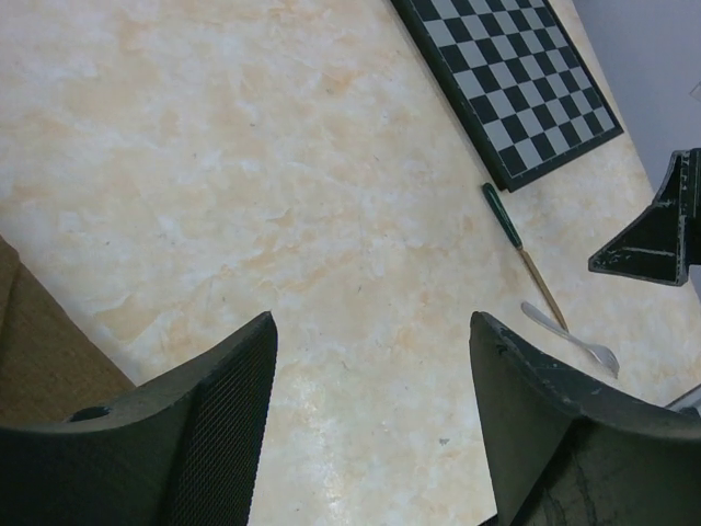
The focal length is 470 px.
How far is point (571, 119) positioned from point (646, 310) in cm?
28.5

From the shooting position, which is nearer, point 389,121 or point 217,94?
point 217,94

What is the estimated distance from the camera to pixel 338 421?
0.386m

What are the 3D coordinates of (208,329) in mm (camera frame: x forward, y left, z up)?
(362, 106, -50)

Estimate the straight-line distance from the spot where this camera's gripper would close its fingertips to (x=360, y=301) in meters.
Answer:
0.280

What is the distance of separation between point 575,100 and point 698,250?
0.393m

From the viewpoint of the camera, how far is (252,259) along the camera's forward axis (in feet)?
1.293

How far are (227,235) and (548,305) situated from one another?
0.371 meters

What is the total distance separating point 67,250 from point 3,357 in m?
0.084

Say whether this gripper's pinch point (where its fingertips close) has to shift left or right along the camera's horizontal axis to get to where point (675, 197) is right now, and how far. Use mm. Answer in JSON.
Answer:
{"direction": "right", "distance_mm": 237}

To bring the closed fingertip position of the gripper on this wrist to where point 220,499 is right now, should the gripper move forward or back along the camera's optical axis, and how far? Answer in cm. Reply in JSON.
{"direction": "back", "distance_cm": 5.4}

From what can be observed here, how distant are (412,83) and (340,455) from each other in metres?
0.408

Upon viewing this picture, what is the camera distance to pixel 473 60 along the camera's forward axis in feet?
1.914

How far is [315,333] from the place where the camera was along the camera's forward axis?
40.0 cm

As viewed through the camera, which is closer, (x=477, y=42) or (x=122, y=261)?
(x=122, y=261)

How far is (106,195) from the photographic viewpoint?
35.8cm

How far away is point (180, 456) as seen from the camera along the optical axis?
2.97 inches

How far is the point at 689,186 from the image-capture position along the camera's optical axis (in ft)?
1.079

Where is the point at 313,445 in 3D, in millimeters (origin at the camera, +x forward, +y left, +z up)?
(370, 28, -142)

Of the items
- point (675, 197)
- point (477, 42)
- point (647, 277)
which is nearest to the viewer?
point (675, 197)

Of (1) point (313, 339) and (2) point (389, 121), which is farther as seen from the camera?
(2) point (389, 121)

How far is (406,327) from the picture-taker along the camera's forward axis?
0.443m

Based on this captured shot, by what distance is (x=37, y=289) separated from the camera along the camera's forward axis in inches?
11.93

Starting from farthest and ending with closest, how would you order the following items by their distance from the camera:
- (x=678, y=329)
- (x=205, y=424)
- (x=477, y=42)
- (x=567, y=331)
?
(x=678, y=329) > (x=477, y=42) > (x=567, y=331) > (x=205, y=424)

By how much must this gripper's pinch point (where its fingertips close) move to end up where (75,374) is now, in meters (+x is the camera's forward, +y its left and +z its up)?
(0.147, 0.176, -0.049)

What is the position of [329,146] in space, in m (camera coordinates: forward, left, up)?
(0.465, 0.020, 0.114)

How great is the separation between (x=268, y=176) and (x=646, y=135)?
699mm
